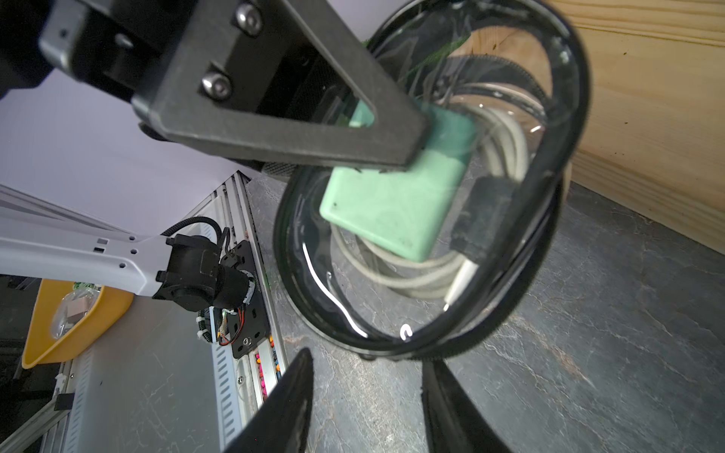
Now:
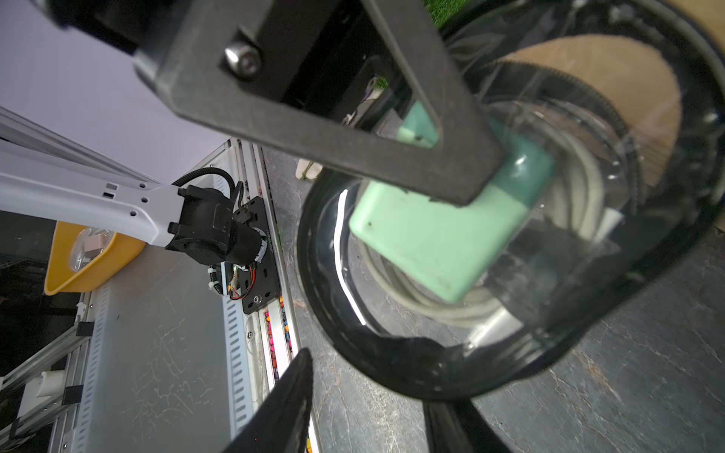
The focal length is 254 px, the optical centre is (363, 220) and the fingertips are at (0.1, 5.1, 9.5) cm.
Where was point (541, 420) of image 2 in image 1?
[527, 419]
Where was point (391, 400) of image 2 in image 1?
[385, 425]
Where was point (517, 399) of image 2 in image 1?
[502, 402]
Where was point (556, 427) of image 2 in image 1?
[541, 424]
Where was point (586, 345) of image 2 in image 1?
[557, 338]
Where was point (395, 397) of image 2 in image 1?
[389, 420]
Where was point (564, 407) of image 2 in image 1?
[546, 402]
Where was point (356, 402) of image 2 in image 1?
[351, 433]
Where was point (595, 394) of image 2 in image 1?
[571, 384]
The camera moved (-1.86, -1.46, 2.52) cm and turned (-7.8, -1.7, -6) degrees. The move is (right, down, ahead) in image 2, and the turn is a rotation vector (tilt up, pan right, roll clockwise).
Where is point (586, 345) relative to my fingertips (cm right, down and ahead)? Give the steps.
Match in image 1: (557, 338)
Lens distortion: small
Corrected for the turn = (557, 338) rotated by (7.8, 1.7, 6) degrees = (546, 319)
Shift in x = 546 - 586 = -40 px
Pixels from centre = 546 - 363 = 183 px
Depth = (focal length * move right - pixels from centre * move ahead) / shift = (254 * (-1.86) - 183 * 2.52) / (-40) = (-472.44 - 461.16) / (-40) = -933.6 / (-40) = 23.3 cm
Right of the camera: about 20.5 cm
Down from the camera: about 10.8 cm
Offset = (right, down, depth) - fingertips = (20.5, 10.8, 23.3) - (0.1, 5.1, 9.5) = (20.4, 5.7, 13.8) cm
Between the fingers? no
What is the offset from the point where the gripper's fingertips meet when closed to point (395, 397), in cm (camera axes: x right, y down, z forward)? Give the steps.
Match in image 1: (389, 420)
Lens distortion: small
Corrected for the turn = (389, 420) rotated by (7.8, 1.7, 6) degrees = (376, 371)
Shift in y = 371 - 397 = -26 px
Pixels from centre = 371 - 220 = 151 px
Depth = (focal length * move down - pixels from centre * move ahead) / shift = (254 * (-1.46) - 151 * 2.52) / (-26) = (-370.84 - 380.52) / (-26) = -751.36 / (-26) = 28.9 cm
Right of the camera: about 3.6 cm
Down from the camera: about 18.8 cm
Offset = (right, down, depth) - fingertips = (3.6, 18.8, 28.9) - (0.1, 5.1, 9.5) = (3.5, 13.7, 19.4) cm
Between the fingers? no
